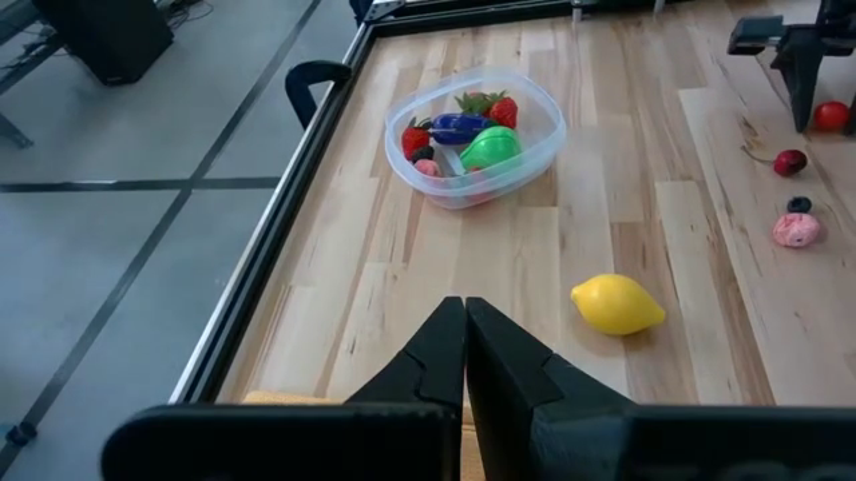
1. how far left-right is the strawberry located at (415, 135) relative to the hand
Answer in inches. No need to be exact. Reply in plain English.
Something like 1 inch left.
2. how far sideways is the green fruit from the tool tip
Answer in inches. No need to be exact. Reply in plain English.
It's 2 inches right.
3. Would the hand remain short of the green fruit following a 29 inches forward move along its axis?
No.
